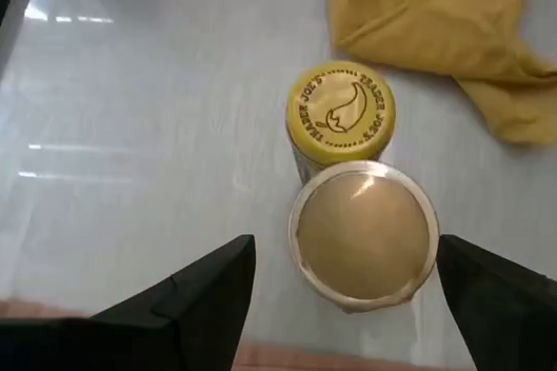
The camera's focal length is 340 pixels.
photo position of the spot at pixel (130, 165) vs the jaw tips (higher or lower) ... Higher.
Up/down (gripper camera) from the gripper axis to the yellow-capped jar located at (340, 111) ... Up.
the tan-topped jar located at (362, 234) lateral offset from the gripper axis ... Right by 0.006 meters.
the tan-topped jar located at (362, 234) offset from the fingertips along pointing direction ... 0.018 meters.
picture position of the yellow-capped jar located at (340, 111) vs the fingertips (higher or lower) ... Higher.
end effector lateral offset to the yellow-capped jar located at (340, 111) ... Left by 0.001 meters.
